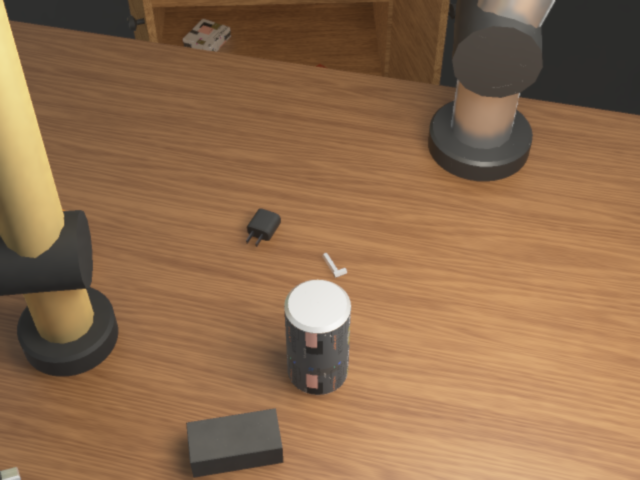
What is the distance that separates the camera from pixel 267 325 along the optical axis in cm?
103.9

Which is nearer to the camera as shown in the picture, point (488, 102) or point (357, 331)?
point (357, 331)

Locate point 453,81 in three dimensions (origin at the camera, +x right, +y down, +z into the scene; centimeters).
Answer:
(36.4, -43.3, 250.6)

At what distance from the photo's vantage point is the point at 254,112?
127.8cm

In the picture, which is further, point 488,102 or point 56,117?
point 56,117

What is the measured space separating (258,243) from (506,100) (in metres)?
0.349

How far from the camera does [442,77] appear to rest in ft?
8.257

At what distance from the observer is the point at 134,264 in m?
1.098

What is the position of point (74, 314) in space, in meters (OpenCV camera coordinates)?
(-0.256, 0.078, 0.958)

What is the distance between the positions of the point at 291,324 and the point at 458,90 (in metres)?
0.419

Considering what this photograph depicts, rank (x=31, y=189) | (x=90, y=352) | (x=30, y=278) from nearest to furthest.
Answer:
(x=31, y=189)
(x=30, y=278)
(x=90, y=352)

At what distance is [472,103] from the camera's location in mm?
1132

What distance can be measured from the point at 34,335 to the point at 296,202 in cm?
36.2

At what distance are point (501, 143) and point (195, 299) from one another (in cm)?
43.9

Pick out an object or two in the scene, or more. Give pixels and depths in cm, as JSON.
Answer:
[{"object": "can", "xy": [317, 336], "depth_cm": 89.3}]

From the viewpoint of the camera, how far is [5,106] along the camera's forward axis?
759 mm

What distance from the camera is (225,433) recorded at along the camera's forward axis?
913 millimetres

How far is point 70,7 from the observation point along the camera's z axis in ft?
8.969
